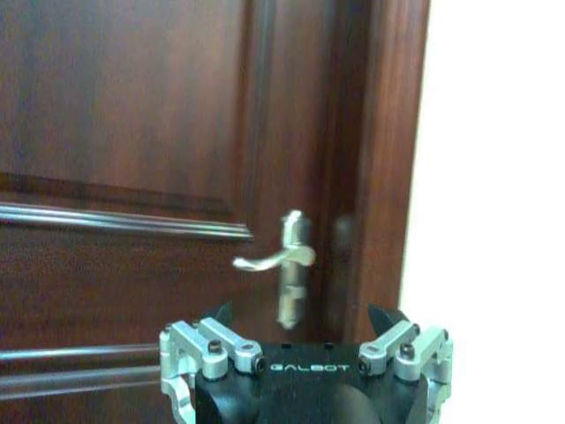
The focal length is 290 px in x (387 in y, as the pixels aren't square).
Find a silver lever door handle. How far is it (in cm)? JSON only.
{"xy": [303, 255], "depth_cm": 47.3}
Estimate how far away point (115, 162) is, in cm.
42.5
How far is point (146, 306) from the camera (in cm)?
45.0
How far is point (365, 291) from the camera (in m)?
0.42
